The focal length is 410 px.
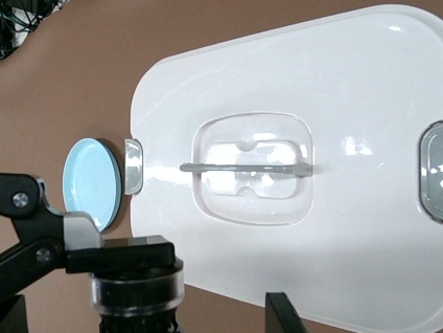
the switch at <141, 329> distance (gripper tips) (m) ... 0.01
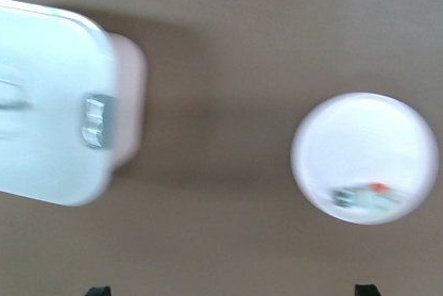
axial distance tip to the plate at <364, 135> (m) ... 0.41
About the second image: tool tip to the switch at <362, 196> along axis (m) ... 0.39
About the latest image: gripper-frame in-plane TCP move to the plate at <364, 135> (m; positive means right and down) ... [0.16, -0.02]
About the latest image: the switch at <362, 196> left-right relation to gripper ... right
